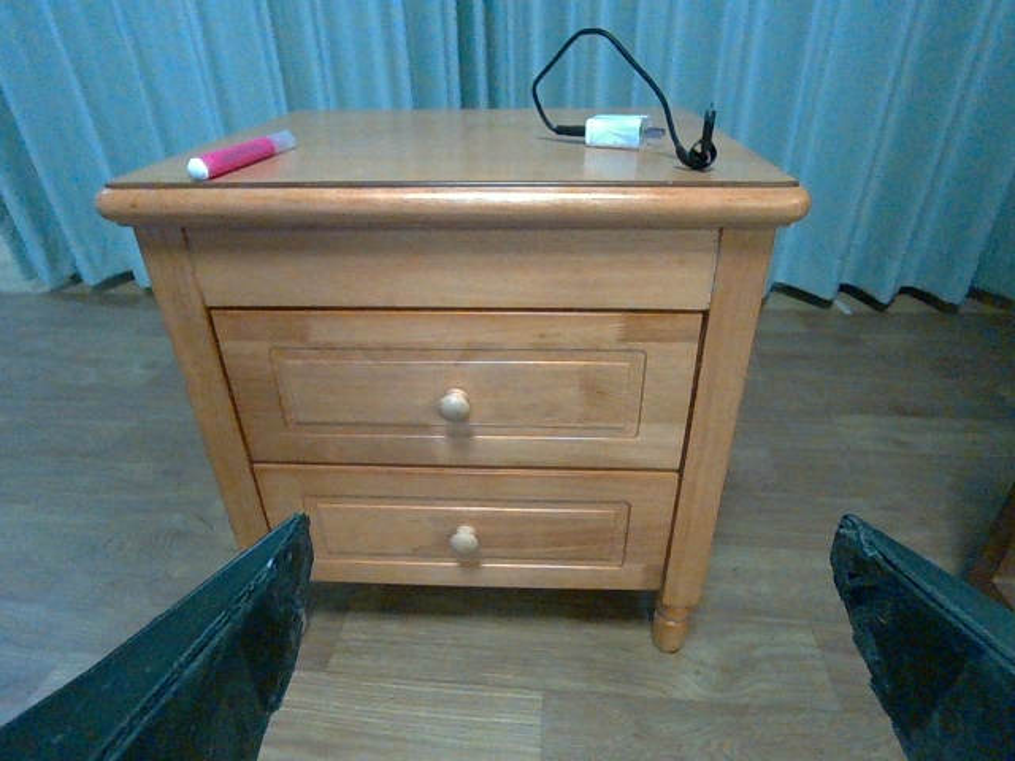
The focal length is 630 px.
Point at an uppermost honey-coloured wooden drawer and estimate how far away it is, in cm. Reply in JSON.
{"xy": [248, 268], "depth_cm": 46.1}
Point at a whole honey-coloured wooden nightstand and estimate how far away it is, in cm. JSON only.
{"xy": [463, 328], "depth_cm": 47.7}
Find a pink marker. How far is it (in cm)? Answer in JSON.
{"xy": [210, 165], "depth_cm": 43.9}
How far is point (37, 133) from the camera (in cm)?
135.5
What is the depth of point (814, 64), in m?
1.134
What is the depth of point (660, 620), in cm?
65.5
